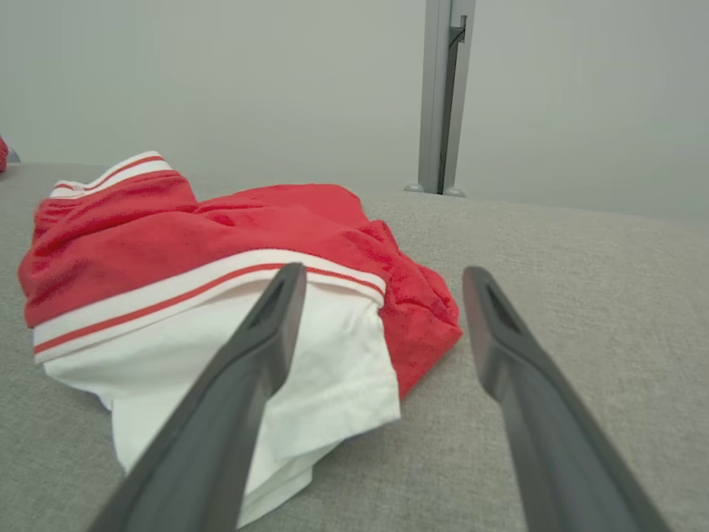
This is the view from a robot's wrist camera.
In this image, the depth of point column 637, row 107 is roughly 516 mm.
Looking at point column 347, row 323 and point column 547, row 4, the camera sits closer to point column 347, row 323.
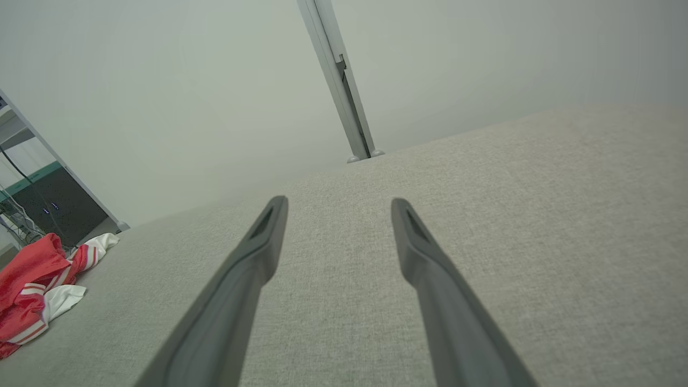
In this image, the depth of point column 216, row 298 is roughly 64 mm.
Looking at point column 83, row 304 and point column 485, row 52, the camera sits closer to point column 83, row 304.
